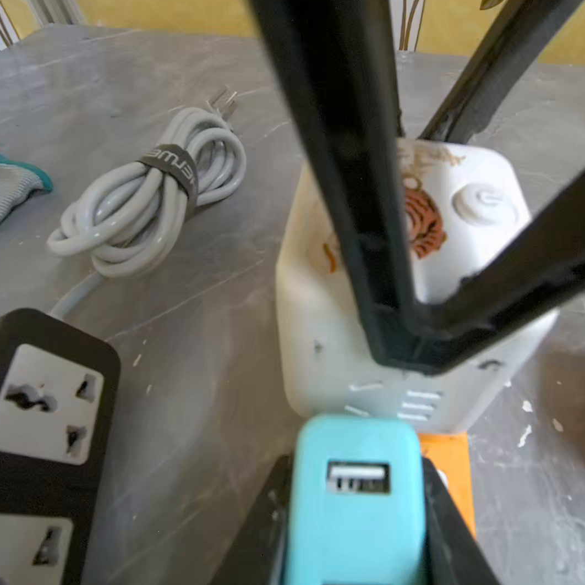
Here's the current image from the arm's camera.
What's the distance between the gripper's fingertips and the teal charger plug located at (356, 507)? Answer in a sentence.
The gap between the jaw tips and the teal charger plug located at (356, 507) is about 2.5 centimetres.
